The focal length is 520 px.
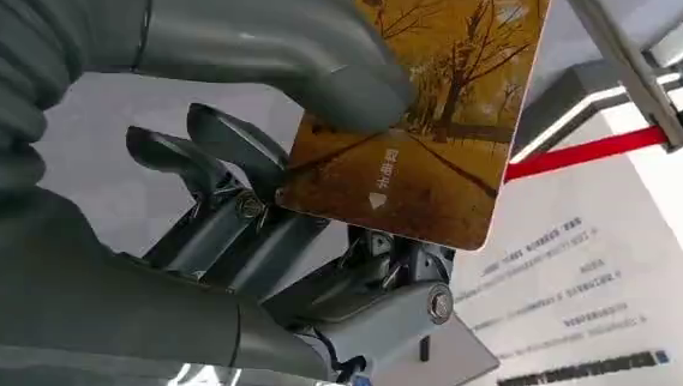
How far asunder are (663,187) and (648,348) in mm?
787

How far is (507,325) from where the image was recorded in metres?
3.010

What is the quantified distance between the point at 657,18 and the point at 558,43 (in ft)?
2.047

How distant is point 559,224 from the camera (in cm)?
260.4

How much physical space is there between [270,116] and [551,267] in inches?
65.29

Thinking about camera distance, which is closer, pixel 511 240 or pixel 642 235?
pixel 642 235

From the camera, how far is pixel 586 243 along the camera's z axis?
2505 millimetres

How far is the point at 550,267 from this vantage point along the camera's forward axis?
8.838 ft

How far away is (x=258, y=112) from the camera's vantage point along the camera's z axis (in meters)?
2.197

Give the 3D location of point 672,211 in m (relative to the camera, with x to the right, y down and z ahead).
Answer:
(1.507, 0.086, 2.205)

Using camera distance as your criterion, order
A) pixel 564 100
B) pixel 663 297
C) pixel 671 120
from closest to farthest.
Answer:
1. pixel 671 120
2. pixel 663 297
3. pixel 564 100

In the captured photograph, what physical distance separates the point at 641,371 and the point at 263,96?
2211 mm

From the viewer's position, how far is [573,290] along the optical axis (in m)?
2.622

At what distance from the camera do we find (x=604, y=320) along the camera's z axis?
2520mm

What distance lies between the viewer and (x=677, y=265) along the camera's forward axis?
7.141ft

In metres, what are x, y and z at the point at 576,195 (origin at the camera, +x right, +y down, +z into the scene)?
(1.188, 0.015, 2.505)

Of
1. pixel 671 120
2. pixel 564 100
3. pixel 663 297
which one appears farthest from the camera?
pixel 564 100

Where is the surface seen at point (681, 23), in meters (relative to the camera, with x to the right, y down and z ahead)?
(1.867, -0.937, 2.635)

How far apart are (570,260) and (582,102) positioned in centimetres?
85.5

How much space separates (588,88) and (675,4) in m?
0.570

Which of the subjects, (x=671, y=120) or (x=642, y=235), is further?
(x=642, y=235)

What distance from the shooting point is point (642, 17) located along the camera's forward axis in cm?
242.4

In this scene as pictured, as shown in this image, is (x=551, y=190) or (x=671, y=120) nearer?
(x=671, y=120)
